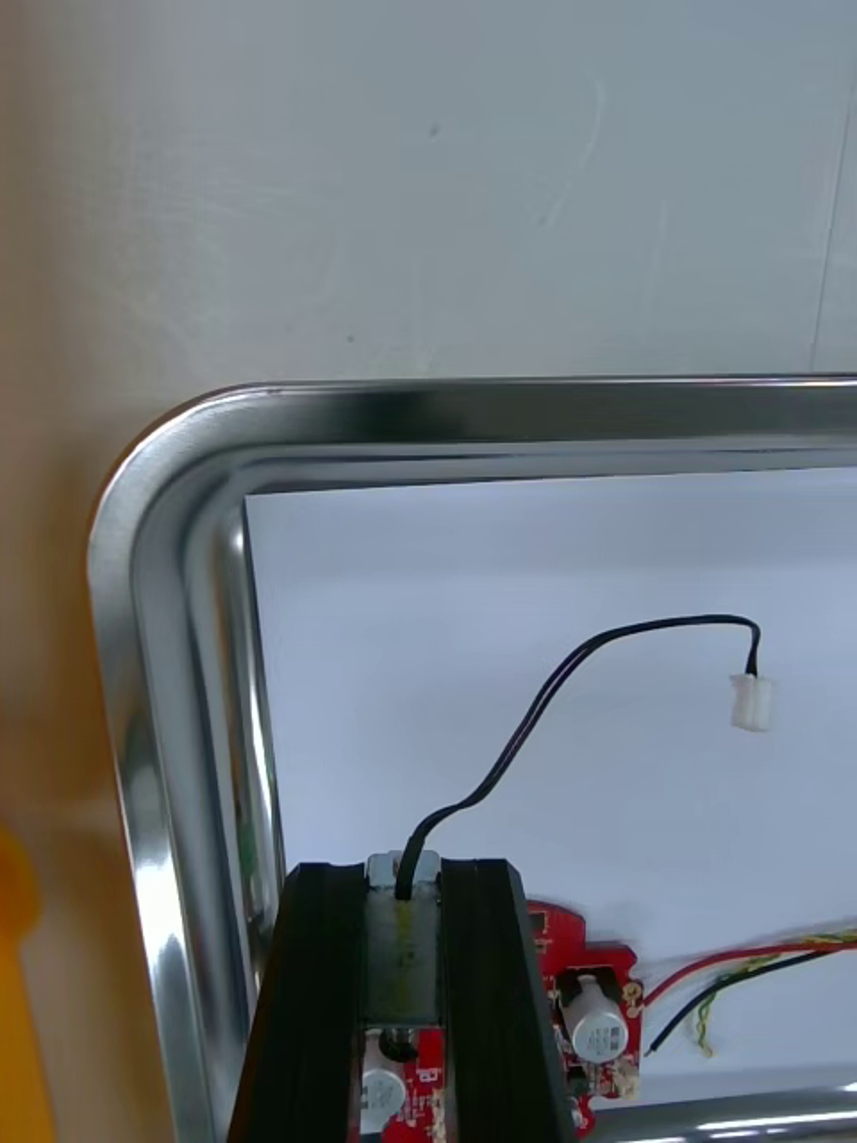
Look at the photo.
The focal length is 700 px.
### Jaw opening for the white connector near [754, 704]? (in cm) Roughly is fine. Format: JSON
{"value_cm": 1}

